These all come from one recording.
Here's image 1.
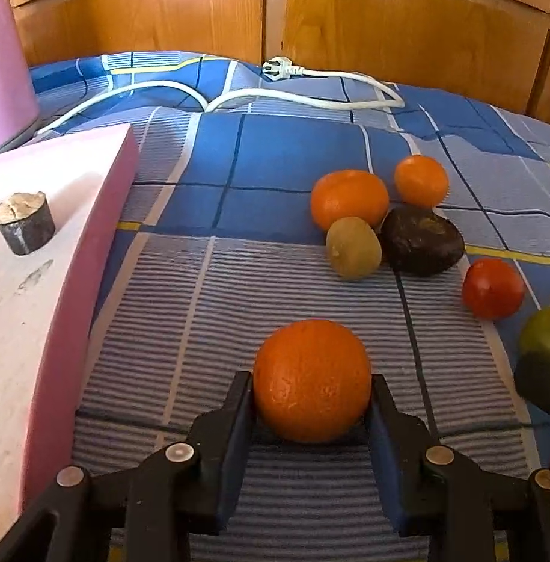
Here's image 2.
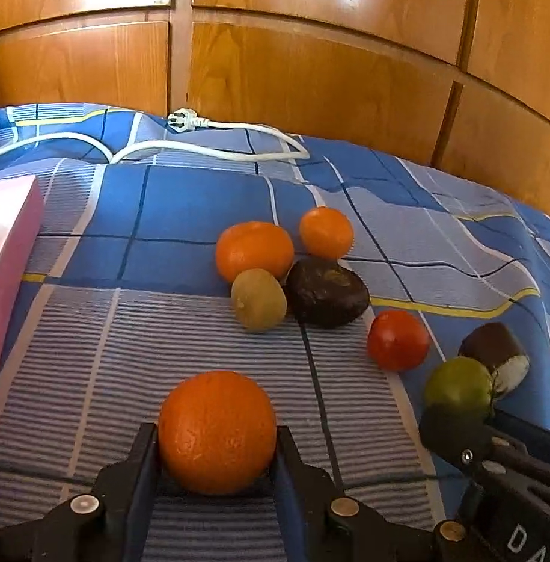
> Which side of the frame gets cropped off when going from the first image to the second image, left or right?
left
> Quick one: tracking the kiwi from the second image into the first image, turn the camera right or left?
right
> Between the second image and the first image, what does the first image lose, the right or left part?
right
